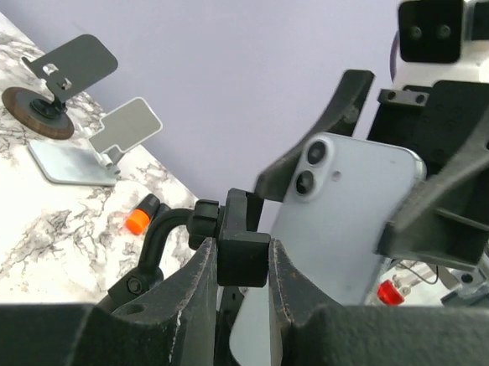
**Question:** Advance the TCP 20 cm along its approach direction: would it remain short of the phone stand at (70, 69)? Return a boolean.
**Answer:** true

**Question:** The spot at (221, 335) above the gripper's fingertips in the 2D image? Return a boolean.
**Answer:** false

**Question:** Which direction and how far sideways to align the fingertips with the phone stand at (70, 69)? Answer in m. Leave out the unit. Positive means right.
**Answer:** -0.246

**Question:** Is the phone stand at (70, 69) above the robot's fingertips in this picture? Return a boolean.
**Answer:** true

